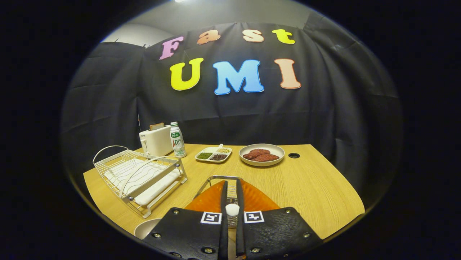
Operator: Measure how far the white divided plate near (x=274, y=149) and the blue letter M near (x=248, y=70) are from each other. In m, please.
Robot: Roughly 0.631 m in a straight line.
